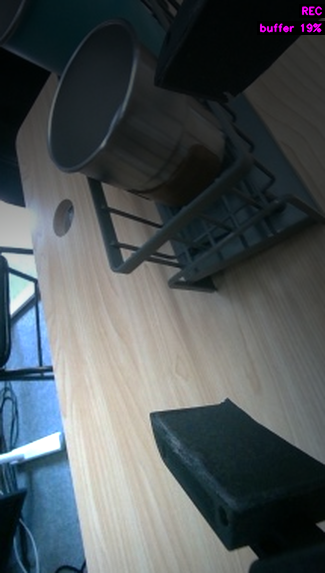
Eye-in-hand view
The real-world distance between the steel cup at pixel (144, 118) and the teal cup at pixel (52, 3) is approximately nine centimetres.
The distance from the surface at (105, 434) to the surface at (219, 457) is twenty-nine centimetres.
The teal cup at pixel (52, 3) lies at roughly seventeen centimetres from the camera.
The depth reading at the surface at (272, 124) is twenty-four centimetres.
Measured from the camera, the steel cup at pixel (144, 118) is fifteen centimetres away.
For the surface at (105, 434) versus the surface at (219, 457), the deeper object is the surface at (105, 434).
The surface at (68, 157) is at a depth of nineteen centimetres.
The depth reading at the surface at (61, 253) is forty-two centimetres.
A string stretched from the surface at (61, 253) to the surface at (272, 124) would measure twenty-nine centimetres.
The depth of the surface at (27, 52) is twenty centimetres.
